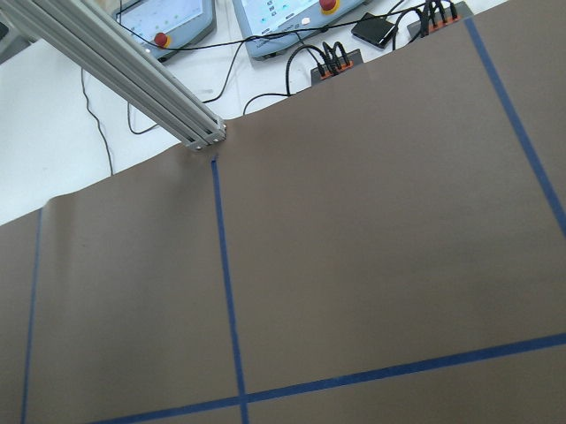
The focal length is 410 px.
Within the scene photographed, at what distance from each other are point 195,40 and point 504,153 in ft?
2.28

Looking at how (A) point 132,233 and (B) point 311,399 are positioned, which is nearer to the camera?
(B) point 311,399

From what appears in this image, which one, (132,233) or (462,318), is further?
(132,233)

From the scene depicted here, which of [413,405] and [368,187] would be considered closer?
[413,405]

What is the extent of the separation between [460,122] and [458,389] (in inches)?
11.74

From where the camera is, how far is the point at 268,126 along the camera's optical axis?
0.61 metres

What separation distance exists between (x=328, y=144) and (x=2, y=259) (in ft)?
2.23

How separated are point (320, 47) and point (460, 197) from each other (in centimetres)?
43.0

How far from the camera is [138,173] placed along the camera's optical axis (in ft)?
2.31

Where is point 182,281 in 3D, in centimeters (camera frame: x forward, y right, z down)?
(59.1, -14.6, 10.2)

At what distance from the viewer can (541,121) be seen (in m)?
0.45

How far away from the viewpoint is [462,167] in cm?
47.2

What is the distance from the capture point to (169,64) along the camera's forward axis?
92.9 centimetres

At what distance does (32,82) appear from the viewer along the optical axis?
1.17 metres

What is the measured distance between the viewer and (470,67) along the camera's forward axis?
50.7cm

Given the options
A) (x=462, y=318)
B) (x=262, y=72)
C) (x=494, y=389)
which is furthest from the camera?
(x=262, y=72)

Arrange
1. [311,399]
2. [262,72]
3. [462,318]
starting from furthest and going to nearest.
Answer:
[262,72] → [311,399] → [462,318]

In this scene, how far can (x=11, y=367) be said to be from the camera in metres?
0.69

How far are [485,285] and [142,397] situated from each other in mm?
459

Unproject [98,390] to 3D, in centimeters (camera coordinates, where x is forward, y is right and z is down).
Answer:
(59.3, -26.9, 26.2)

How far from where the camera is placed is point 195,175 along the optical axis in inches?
25.37

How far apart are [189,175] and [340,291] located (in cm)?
31.2

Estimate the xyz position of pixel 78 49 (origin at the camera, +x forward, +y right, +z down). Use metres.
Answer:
(0.446, -0.225, -0.177)
